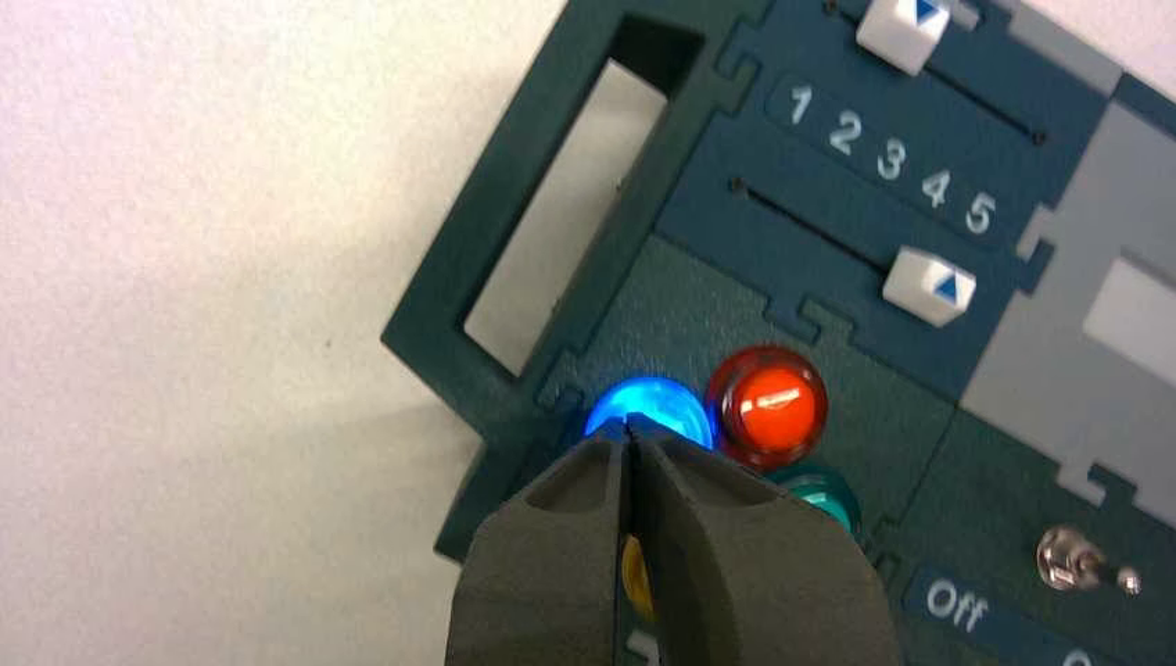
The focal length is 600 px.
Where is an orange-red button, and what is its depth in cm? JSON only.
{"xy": [766, 403], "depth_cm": 15.1}
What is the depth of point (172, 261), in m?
0.23
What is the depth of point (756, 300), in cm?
15.9
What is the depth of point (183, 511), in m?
0.23
